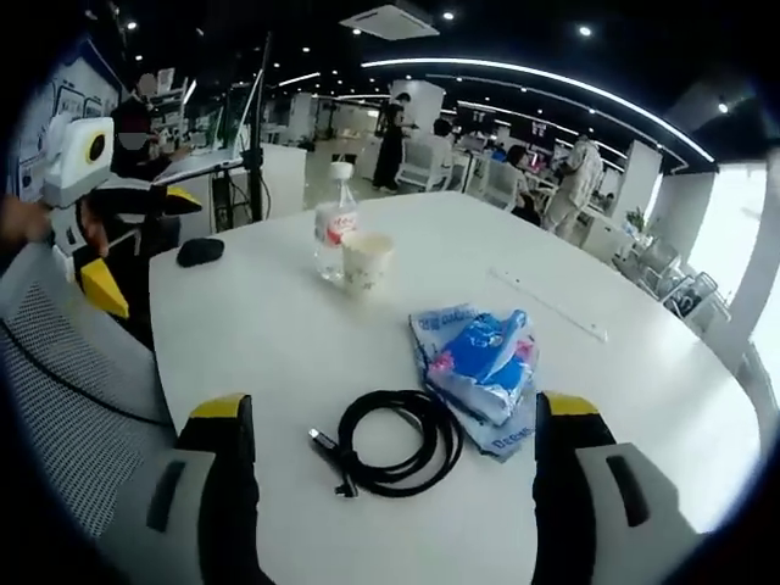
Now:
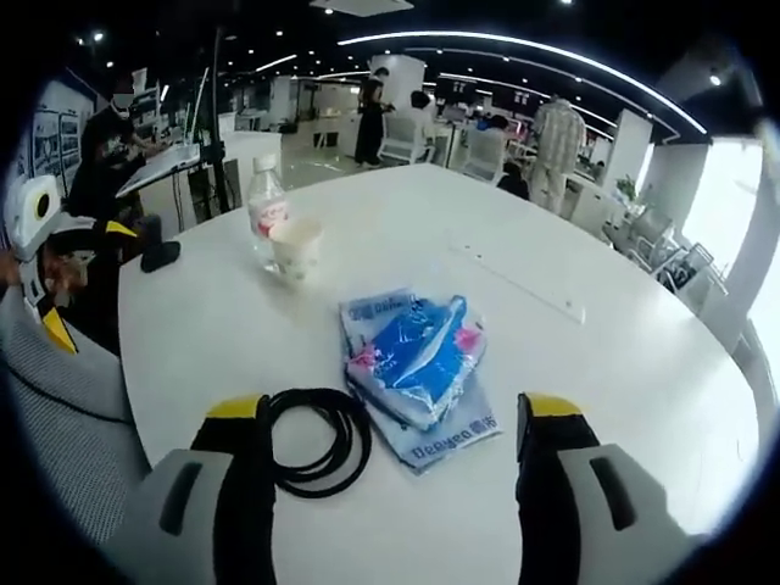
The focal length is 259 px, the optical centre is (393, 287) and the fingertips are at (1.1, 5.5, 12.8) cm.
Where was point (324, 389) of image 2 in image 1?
[411, 391]
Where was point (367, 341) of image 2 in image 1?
[438, 349]
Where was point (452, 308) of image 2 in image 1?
[517, 320]
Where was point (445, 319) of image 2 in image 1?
[513, 329]
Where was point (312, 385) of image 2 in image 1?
[397, 388]
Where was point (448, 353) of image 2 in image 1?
[513, 360]
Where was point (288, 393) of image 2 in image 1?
[374, 394]
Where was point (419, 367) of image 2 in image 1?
[499, 368]
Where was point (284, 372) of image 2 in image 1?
[356, 375]
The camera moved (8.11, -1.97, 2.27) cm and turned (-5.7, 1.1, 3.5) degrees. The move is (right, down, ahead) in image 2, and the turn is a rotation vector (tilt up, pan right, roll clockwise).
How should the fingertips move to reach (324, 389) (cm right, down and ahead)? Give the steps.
Same point in image 1: (411, 391)
Lens distortion: too large to triangulate
Depth ≈ 23.0 cm
Right of the camera ≈ -6.7 cm
Down from the camera ≈ 9.8 cm
Offset = (right, down, depth) - fingertips = (-6.7, 9.8, 23.0) - (1.1, 5.5, 12.8) = (-7.8, 4.3, 10.2) cm
Between the fingers? no
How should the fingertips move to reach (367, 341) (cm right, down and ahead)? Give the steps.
Same point in image 1: (438, 349)
Lens distortion: small
Corrected for the turn = (438, 349) rotated by (5.7, -1.1, -3.5) degrees = (435, 320)
Parallax in x = 435 - 367 = 68 px
Pixels from centre = 435 - 393 = 42 px
Depth = (focal length · move right - pixels from centre · move ahead) / parallax = (259 · 8.11 - 42 · 2.27) / 68 = (2100.49 - 95.34) / 68 = 2005.15 / 68 = 29.5 cm
Right of the camera ≈ -3.1 cm
Down from the camera ≈ 6.3 cm
Offset = (right, down, depth) - fingertips = (-3.1, 6.3, 29.5) - (1.1, 5.5, 12.8) = (-4.2, 0.8, 16.7) cm
Between the fingers? no
